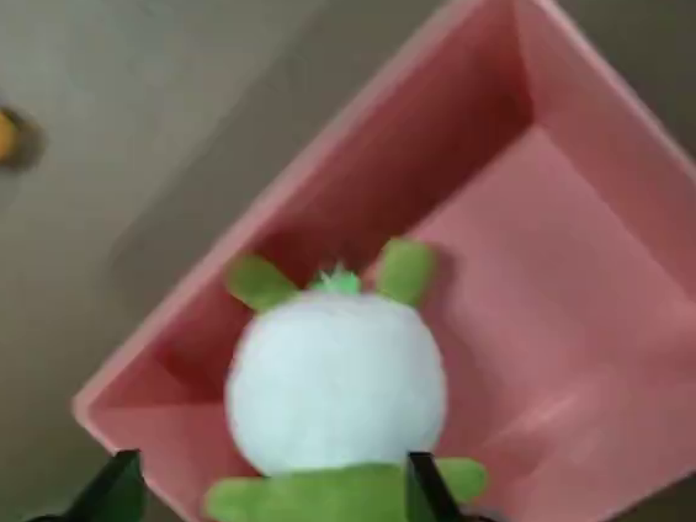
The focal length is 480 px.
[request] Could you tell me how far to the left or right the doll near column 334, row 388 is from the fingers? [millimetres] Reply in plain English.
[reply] With respect to the gripper tips, the lateral displacement of the doll near column 334, row 388 is 24 millimetres right.
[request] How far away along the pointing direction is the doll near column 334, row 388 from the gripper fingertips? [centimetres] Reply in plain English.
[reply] The doll near column 334, row 388 lies ahead of the gripper tips, along the gripper axis, by 8.3 centimetres.
